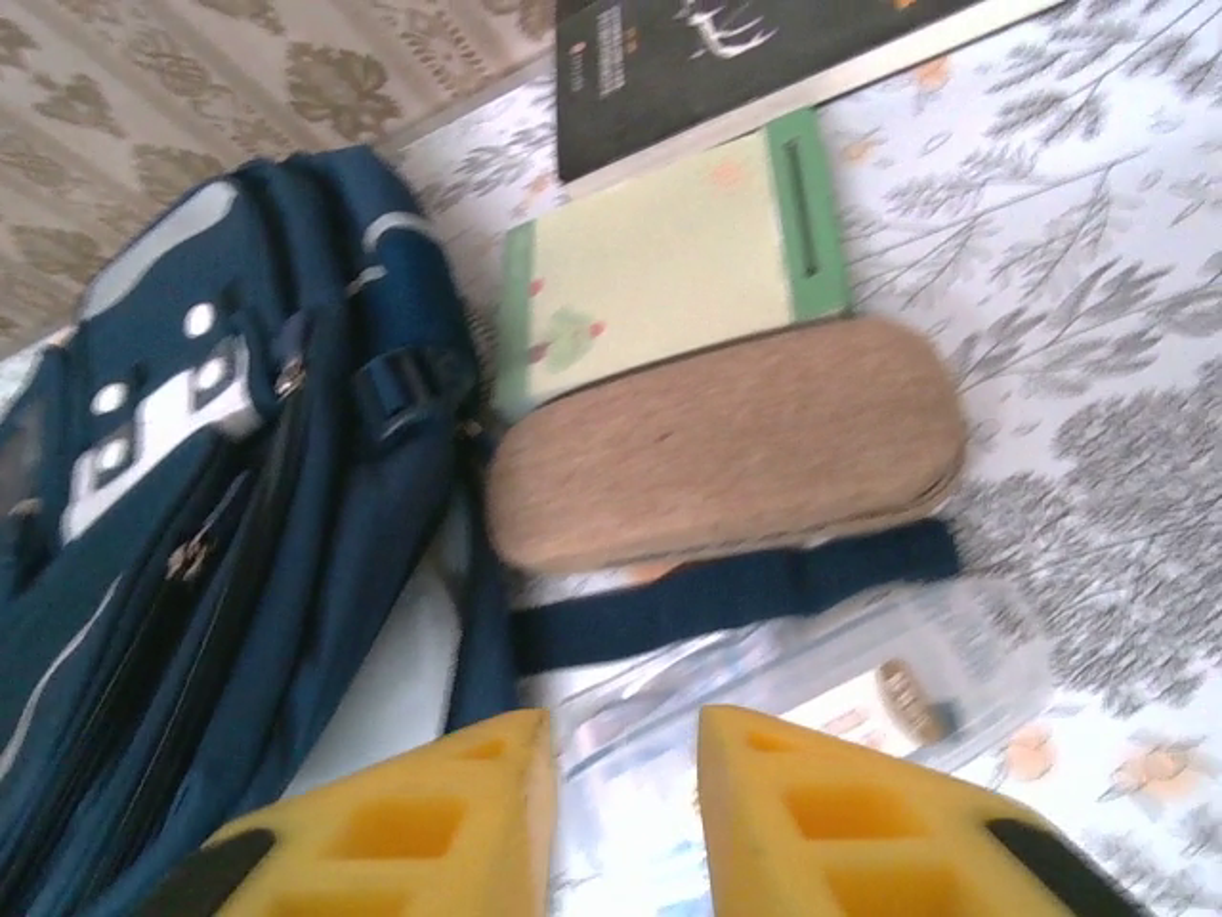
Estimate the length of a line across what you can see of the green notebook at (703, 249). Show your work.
Real size ≈ 14.2 cm
Opposite edges: (498, 316), (833, 208)
Apparent size = √((833 - 498)² + (316 - 208)²) = 352 px
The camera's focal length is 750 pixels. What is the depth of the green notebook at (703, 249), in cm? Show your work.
Distance from the camera = focal length × real size / apparent size = 750 × 14.2 / 352 = 30.3 cm
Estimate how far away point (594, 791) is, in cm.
24.4
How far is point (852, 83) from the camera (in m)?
0.300
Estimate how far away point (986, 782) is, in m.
0.196
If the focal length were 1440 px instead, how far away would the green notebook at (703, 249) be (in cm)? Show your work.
Distance from the camera = focal length × real size / apparent size = 1440 × 14.2 / 352 = 58.1 cm
